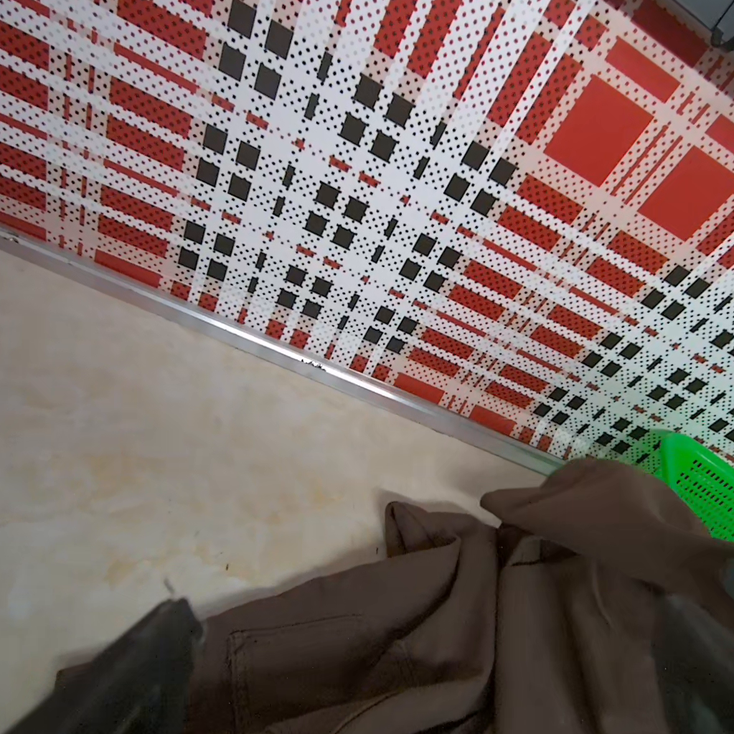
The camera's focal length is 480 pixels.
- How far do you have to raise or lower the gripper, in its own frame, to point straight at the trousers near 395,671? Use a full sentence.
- The up/down move of the end effector in its own frame that lines it up with the trousers near 395,671 is 0.269 meters down.
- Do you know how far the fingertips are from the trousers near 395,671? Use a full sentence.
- Distance from the claw tips to the trousers near 395,671 is estimated at 0.311 meters.
